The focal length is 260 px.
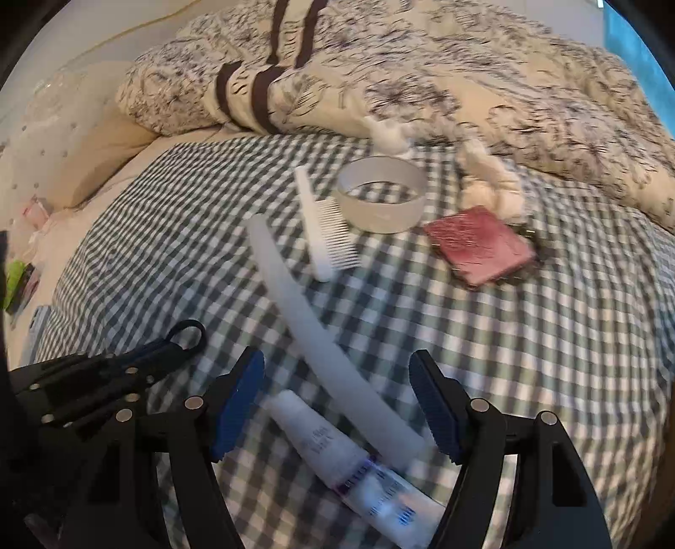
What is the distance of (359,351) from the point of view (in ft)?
0.505

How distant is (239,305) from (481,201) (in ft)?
0.718

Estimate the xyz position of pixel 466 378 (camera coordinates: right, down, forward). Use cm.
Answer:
(7.6, 5.6, 13.4)

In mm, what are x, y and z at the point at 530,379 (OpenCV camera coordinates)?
(122, 61, 124)

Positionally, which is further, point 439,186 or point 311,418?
point 439,186

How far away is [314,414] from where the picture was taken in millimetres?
126

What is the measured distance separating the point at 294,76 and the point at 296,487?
0.457m

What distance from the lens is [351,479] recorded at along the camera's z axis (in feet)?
0.338

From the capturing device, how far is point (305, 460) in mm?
113

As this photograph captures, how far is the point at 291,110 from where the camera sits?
29.5 centimetres

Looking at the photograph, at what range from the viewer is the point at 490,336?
0.146 m

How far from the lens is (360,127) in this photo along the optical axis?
0.281 metres

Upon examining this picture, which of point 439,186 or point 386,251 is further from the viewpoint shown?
point 439,186

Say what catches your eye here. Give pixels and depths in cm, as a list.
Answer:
- white tube (337, 455): 11.0 cm

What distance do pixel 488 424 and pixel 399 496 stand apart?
8.6 cm

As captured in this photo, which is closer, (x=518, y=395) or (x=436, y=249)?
(x=518, y=395)

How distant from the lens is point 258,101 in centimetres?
30.4

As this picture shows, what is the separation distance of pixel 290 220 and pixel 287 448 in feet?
0.604
